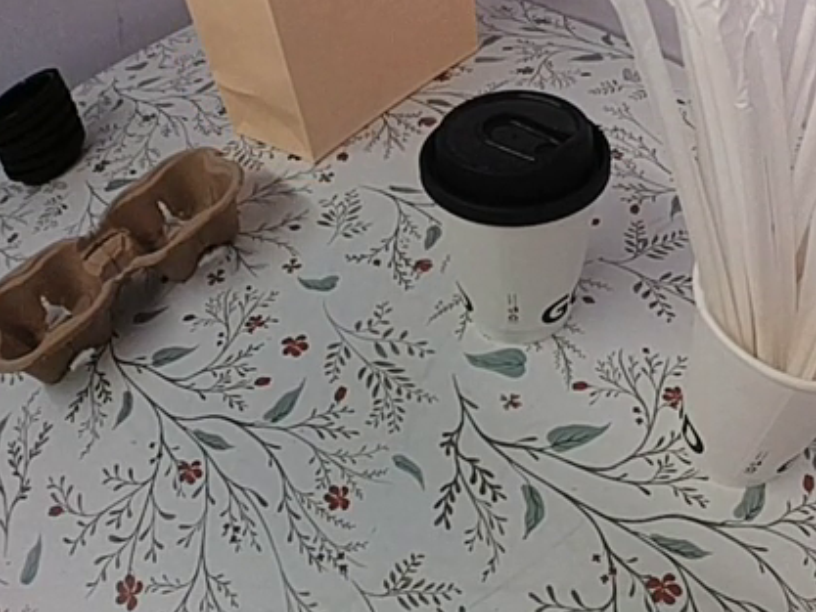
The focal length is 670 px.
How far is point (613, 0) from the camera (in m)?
0.17
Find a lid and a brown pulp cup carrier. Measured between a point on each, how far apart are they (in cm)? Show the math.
Lid: pixel (515, 155), depth ≈ 27.7 cm
Brown pulp cup carrier: pixel (24, 302), depth ≈ 37.9 cm
Gap in the image plane ≈ 33.6 cm
Depth gap = 37.9 − 27.7 = 10.2 cm
Total distance = √(gap in the image plane² + depth gap²) = √(33.6² + 10.2²) = 35.1 cm
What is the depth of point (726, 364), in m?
0.24
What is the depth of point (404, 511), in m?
0.32
